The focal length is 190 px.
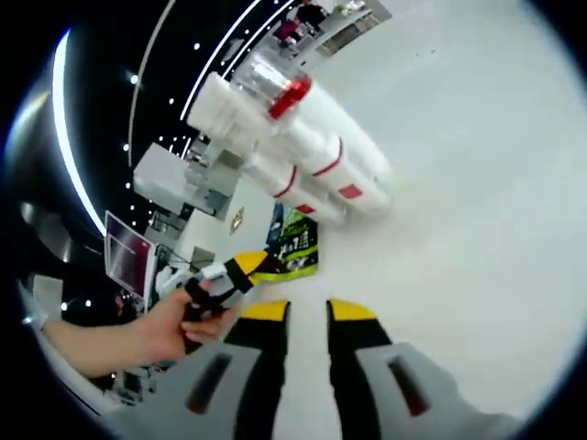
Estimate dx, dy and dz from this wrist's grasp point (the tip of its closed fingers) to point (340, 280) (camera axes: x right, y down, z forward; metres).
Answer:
(0.021, 0.006, 0.045)

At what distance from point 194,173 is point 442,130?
4.139 metres

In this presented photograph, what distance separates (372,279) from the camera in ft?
0.486

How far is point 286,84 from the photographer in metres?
0.109

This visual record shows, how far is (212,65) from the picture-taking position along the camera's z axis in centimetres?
354.7

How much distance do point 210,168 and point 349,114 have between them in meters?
3.679

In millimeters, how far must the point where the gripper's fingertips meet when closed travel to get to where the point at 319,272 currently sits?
69

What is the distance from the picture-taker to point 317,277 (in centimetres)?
19.6

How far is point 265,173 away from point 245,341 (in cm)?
11.7

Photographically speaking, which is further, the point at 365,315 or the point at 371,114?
the point at 371,114

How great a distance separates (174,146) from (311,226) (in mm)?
5540

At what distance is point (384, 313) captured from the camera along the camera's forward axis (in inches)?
4.94

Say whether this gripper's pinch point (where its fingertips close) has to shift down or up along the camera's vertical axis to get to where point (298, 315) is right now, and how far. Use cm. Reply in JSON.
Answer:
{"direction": "down", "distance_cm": 5.6}

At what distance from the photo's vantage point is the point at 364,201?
0.146m

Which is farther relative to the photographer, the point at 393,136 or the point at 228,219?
the point at 228,219

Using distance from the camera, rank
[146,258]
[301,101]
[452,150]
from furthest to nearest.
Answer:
1. [146,258]
2. [452,150]
3. [301,101]

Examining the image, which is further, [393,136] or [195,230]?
[195,230]

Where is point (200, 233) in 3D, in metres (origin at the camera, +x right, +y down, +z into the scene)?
(-1.115, 0.192, 1.787)

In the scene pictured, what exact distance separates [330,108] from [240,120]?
0.233 ft

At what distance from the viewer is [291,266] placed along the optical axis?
0.754ft

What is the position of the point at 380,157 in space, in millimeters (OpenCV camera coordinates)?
(67, -53, 163)

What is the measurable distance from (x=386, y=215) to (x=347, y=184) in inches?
2.31

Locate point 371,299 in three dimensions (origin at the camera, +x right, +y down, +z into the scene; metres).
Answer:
(0.053, 0.069, 0.140)

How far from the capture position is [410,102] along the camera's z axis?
19.2 cm

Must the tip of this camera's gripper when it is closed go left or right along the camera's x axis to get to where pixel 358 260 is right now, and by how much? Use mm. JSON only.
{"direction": "right", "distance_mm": 35}

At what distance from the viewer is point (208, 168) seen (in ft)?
10.979

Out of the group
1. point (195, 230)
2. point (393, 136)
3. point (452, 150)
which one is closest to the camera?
point (452, 150)
